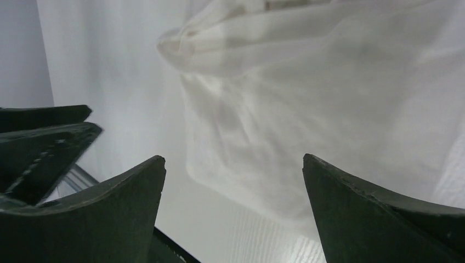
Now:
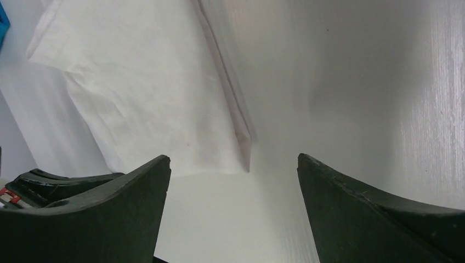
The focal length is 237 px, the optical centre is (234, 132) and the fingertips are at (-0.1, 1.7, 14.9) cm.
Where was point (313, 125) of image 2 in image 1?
out of view
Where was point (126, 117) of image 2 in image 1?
[254, 145]
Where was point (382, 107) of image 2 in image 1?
out of view
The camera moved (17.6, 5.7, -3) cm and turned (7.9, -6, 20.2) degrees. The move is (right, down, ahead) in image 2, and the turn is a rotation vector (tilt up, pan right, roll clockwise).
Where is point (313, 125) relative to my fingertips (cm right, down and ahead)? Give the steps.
In image 1: out of view, so can't triangulate
Estimated depth ≈ 16.3 cm
Right of the camera = (x − centre x) × depth / focal length = (313 − 234) × 16.3 / 237 = 5.4 cm
Down from the camera = (y − centre y) × depth / focal length = (125 − 132) × 16.3 / 237 = -0.5 cm
From the fingertips = (right, down, depth) − fingertips = (5.4, -0.5, 16.3) − (-0.1, 1.7, 14.9) = (5.5, -2.2, 1.4) cm
Between the fingers? no
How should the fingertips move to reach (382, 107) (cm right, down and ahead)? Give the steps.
In image 1: out of view, so can't triangulate
Estimated depth ≈ 13.6 cm
Right of the camera = (x − centre x) × depth / focal length = (382 − 234) × 13.6 / 237 = 8.5 cm
Down from the camera = (y − centre y) × depth / focal length = (107 − 132) × 13.6 / 237 = -1.4 cm
From the fingertips = (right, down, depth) − fingertips = (8.5, -1.4, 13.6) − (-0.1, 1.7, 14.9) = (8.6, -3.1, -1.3) cm
Between the fingers? no
